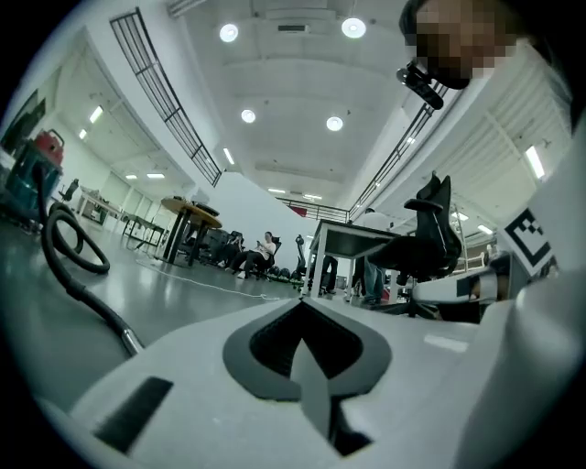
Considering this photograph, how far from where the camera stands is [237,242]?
351.8 centimetres

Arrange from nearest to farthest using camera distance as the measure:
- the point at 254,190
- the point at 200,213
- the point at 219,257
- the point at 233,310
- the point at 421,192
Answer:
the point at 233,310, the point at 421,192, the point at 200,213, the point at 219,257, the point at 254,190

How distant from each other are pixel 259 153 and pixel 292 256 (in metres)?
5.580

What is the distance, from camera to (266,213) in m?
4.490

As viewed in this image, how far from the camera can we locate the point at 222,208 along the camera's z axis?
4417mm

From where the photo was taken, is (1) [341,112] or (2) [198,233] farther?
(1) [341,112]

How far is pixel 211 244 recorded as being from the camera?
11.101 ft

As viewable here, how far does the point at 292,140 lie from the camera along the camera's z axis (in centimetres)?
546.1

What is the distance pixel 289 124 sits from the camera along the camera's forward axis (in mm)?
4719

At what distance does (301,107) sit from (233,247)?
5.307 m

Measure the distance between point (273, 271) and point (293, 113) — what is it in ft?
18.604

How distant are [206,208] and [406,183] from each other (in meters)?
3.602

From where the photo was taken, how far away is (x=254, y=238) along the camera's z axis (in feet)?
13.536

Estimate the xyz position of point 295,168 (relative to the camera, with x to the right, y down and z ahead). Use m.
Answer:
(-0.023, -3.520, 7.050)

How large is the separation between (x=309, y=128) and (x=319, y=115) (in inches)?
26.30

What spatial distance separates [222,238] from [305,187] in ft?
20.760

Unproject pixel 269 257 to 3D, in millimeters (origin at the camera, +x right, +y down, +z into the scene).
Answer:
(-579, 552, 3006)

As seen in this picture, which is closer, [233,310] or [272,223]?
[233,310]

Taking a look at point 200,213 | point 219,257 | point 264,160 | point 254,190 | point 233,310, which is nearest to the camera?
point 233,310

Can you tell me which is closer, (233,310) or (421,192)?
(233,310)

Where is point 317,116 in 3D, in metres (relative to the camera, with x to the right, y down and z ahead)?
(0.810, -4.385, 4.260)

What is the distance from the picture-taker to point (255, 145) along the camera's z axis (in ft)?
19.356

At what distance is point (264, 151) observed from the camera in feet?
20.558
